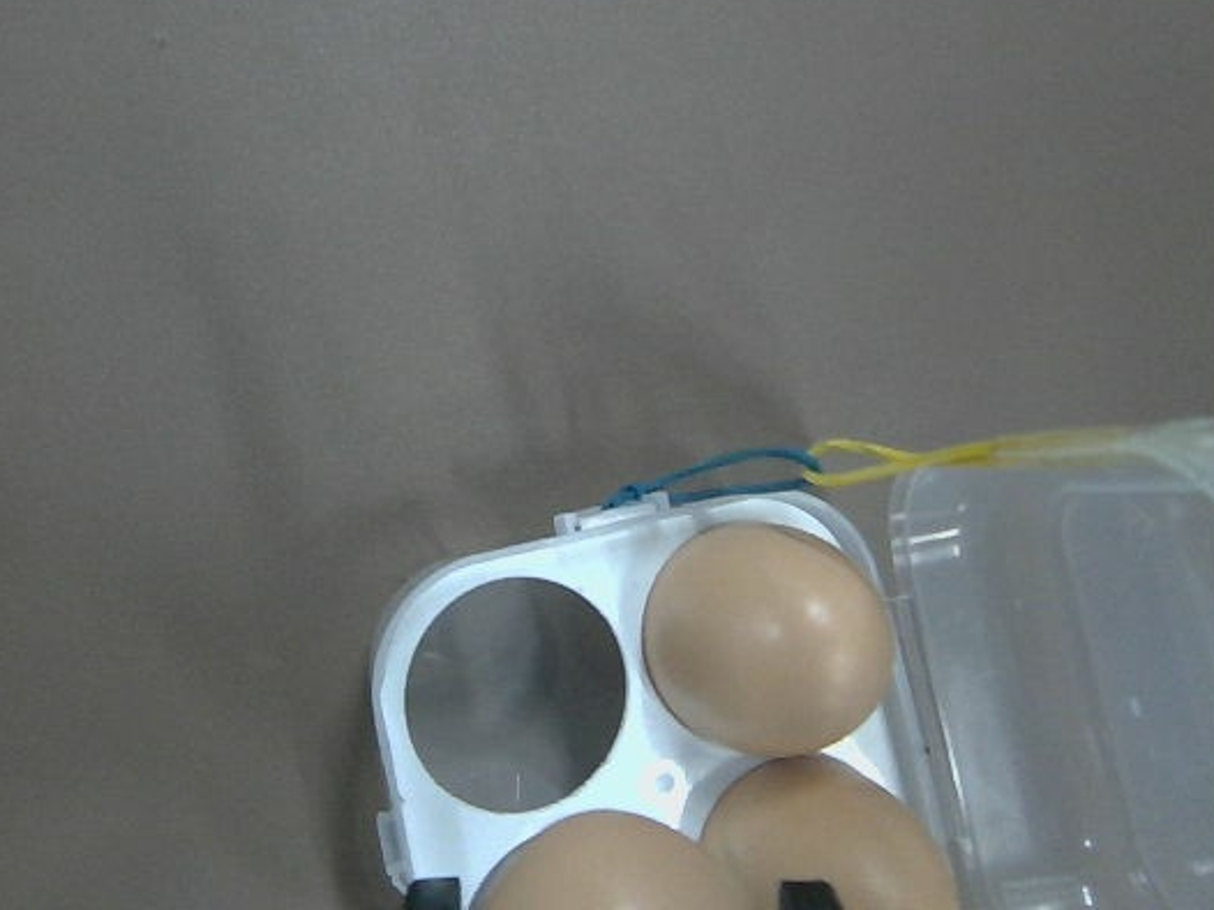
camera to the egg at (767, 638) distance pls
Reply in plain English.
About 189 millimetres.
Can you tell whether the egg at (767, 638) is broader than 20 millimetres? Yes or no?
yes
